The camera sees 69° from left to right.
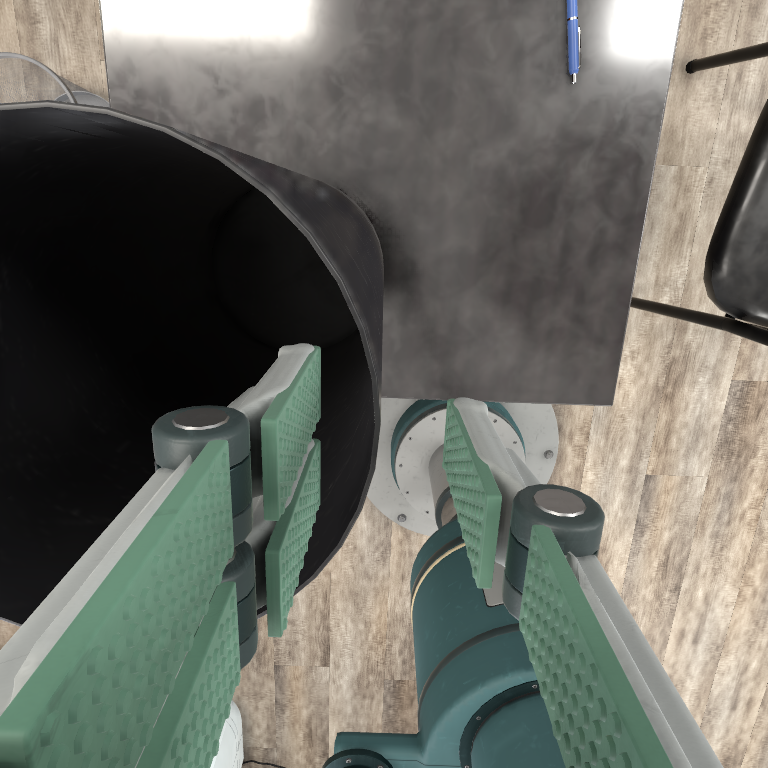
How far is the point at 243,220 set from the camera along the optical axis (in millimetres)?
622

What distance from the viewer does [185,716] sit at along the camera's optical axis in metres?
0.093

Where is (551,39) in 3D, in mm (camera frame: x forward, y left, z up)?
(577, -174, 358)

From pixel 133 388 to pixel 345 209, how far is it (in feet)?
0.654

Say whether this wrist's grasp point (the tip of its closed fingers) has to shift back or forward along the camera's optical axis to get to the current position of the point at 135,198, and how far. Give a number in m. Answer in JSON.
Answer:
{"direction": "forward", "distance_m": 0.192}

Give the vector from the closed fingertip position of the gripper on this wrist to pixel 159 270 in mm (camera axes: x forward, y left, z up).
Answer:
(313, 196, 123)

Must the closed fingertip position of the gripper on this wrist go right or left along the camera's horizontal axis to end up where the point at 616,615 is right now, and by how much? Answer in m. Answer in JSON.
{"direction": "right", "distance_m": 0.043}

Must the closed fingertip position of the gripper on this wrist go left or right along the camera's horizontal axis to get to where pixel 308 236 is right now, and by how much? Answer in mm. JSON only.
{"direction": "left", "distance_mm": 23}

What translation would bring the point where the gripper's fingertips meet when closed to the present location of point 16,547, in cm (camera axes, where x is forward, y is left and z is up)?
(7.3, 16.3, -4.9)

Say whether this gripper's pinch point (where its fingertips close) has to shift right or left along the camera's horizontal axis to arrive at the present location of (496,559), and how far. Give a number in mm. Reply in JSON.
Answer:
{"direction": "right", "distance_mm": 30}

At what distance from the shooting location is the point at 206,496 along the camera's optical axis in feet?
0.319

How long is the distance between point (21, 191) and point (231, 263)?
0.392m

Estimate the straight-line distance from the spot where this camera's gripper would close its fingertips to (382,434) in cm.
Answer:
131.8

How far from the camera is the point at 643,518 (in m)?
1.617

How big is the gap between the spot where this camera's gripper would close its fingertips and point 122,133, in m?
0.168

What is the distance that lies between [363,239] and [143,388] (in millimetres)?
198

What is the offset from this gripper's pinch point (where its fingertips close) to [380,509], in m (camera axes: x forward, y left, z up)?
(1.384, 0.009, -0.329)

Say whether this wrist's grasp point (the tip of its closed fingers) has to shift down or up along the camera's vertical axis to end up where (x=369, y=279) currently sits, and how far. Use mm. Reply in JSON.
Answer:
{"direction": "up", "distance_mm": 76}

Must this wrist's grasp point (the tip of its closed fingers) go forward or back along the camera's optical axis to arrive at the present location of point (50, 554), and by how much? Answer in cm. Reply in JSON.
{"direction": "forward", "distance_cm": 8.1}

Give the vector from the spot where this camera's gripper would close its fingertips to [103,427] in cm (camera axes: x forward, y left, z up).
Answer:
(17.4, 17.6, -0.4)
